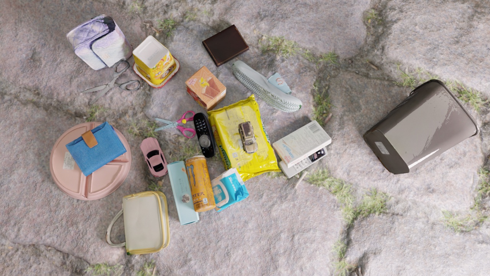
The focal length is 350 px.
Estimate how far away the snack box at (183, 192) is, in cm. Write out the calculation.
Edges: (175, 161), (190, 223)
Physical span ~ 18.0 cm
Span in pixels = sqrt((190 - 175)**2 + (223 - 161)**2) = 64 px
Distance = focal length * physical span / span in pixels = 350 * 18.0 / 64 = 98.4 cm
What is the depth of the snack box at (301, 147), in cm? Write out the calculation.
Edges: (279, 157), (324, 130)
Physical span ~ 15.7 cm
Span in pixels = sqrt((324 - 279)**2 + (157 - 130)**2) = 52 px
Distance = focal length * physical span / span in pixels = 350 * 15.7 / 52 = 105.7 cm
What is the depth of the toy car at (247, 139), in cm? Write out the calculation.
Edges: (244, 122), (252, 153)
Physical span ~ 9.0 cm
Span in pixels = sqrt((252 - 244)**2 + (153 - 122)**2) = 32 px
Distance = focal length * physical span / span in pixels = 350 * 9.0 / 32 = 98.4 cm
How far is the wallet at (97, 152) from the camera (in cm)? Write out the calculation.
Edges: (75, 161), (117, 135)
Physical span ~ 14.1 cm
Span in pixels = sqrt((117 - 75)**2 + (161 - 135)**2) = 49 px
Distance = focal length * physical span / span in pixels = 350 * 14.1 / 49 = 100.7 cm
